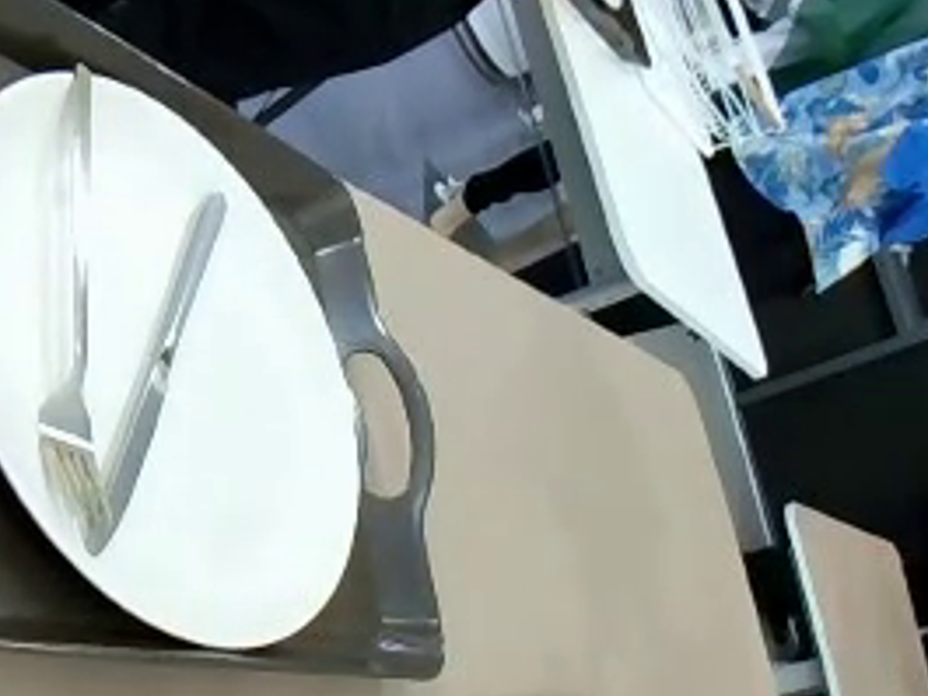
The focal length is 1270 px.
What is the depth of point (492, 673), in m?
0.725
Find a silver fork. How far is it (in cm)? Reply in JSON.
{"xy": [64, 421], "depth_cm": 46.2}
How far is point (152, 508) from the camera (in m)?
0.492
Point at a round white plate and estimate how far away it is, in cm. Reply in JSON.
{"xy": [225, 554], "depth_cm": 51.9}
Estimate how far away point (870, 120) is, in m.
1.960
